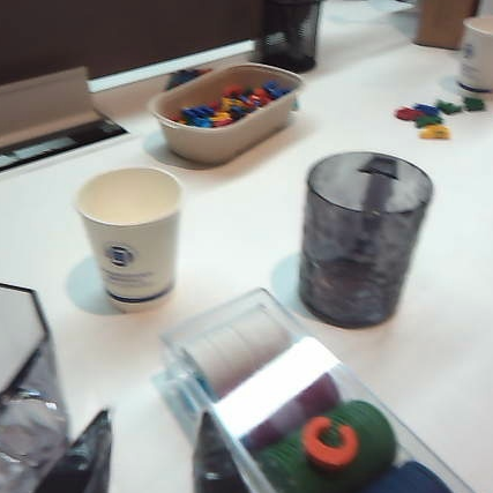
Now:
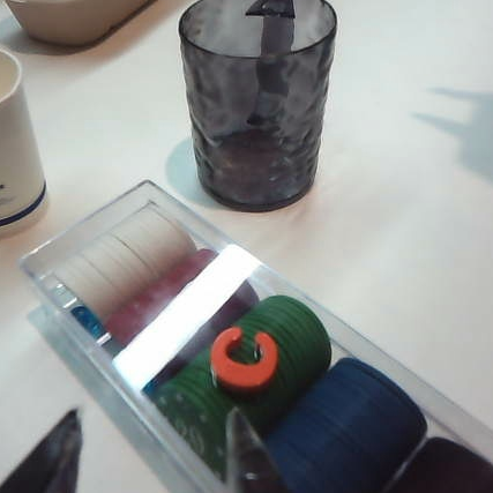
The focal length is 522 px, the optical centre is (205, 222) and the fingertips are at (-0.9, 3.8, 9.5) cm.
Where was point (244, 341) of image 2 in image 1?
[330, 430]
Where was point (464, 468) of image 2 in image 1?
out of view
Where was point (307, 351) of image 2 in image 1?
[378, 448]
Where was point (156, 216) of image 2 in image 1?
[266, 318]
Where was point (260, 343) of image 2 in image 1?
[343, 434]
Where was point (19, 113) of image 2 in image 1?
[177, 223]
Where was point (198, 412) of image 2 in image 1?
[288, 477]
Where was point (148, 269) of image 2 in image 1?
[256, 358]
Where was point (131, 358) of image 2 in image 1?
[238, 424]
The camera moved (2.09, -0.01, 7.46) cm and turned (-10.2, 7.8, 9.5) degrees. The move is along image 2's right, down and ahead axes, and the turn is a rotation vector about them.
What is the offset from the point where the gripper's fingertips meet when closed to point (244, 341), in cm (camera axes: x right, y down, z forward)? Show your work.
Match in image 1: (330, 430)
Lens distortion: small
With the camera's turn undone = (330, 430) rotated by (10.2, -7.8, -9.5) degrees = (275, 309)
Parallax in y = 309 - 341 = -32 px
Pixels from centre = 309 - 222 = 87 px
Depth = (focal length · move down - pixels from centre · move ahead) / parallax = (522 · (-0.01) - 87 · 7.46) / (-32) = (-5.22 - 649.02) / (-32) = -654.24 / (-32) = 20.4 cm
Right of the camera = (x - centre x) · depth / focal length = (244 - 205) · 20.4 / 522 = 1.5 cm
Down from the camera = (y - centre y) · depth / focal length = (341 - 222) · 20.4 / 522 = 4.7 cm
Offset = (right, down, depth) - fingertips = (1.5, 4.7, 20.4) - (-0.9, 3.8, 9.5) = (2.4, 0.9, 10.9) cm
Between the fingers? no
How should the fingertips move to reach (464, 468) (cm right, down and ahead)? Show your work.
Match in image 1: out of view, so can't triangulate
Depth by eye ≈ 16.0 cm
Right of the camera = (x - centre x) · depth / focal length = (464 - 205) · 16.0 / 522 = 7.9 cm
Down from the camera = (y - centre y) · depth / focal length = (468 - 222) · 16.0 / 522 = 7.5 cm
Offset = (right, down, depth) - fingertips = (7.9, 7.5, 16.0) - (-0.9, 3.8, 9.5) = (8.8, 3.7, 6.5) cm
Between the fingers? no
